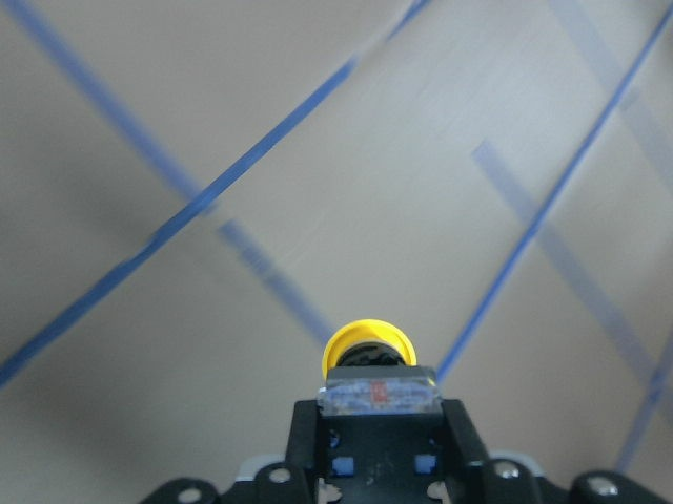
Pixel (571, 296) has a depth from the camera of 55 cm.
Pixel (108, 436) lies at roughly 30 cm from the camera.
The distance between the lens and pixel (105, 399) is 31 cm.
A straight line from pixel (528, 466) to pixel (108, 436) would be 27 cm long.
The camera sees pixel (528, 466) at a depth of 11 cm.
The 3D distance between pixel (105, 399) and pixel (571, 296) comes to 47 cm.
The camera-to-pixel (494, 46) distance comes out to 56 cm.
